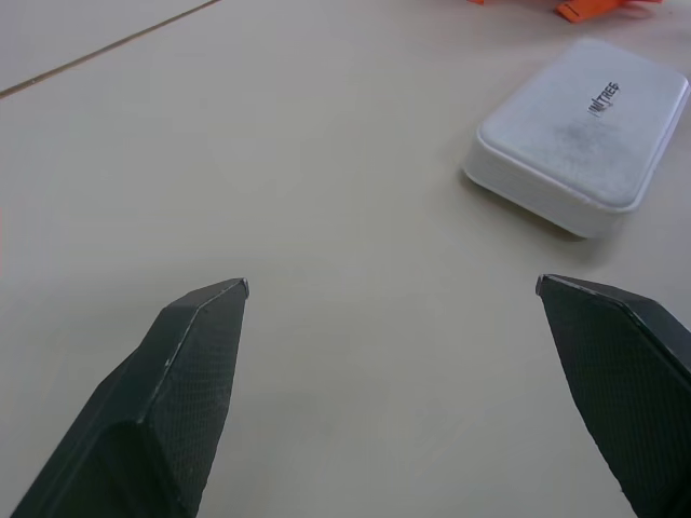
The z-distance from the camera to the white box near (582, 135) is 21.3 centimeters.
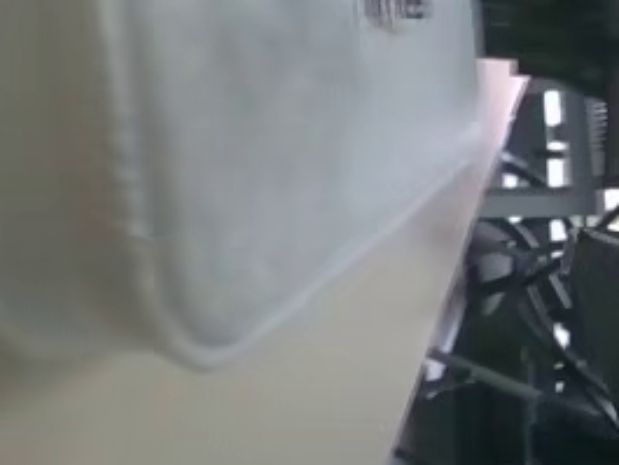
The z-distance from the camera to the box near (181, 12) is 9.6 centimeters.
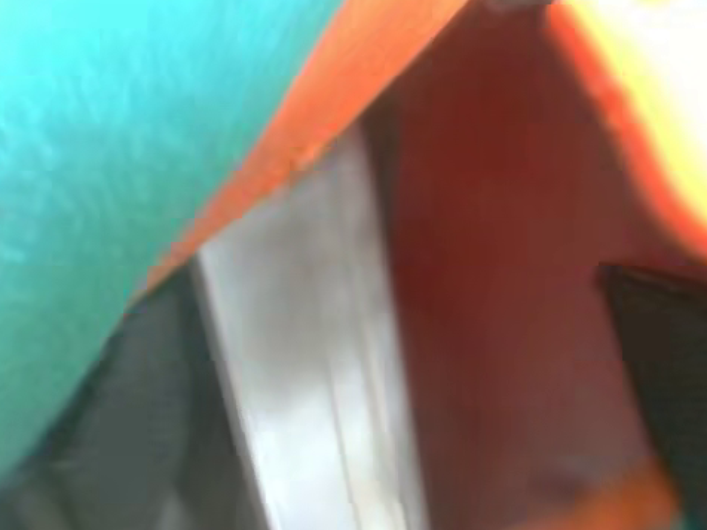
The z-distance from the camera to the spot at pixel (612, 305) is 8.3 centimeters.
